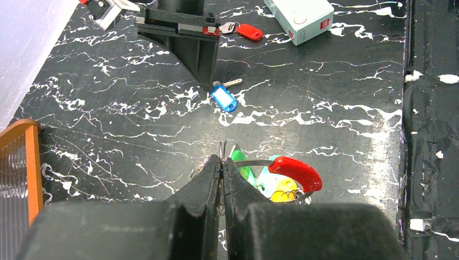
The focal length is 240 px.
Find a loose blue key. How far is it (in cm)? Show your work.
Pixel: (223, 99)
Opposite edges: (212, 87), (234, 109)
Span in pixels = √((234 - 212)² + (109 - 87)²) = 31 px
Real span ≈ 4.6 cm
Distance = focal length · real span / span in pixels = 240 · 4.6 / 31 = 35.6 cm
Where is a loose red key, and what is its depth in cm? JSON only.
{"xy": [249, 31], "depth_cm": 36.5}
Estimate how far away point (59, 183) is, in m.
0.384
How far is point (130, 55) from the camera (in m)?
0.448
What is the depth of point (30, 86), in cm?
52.5
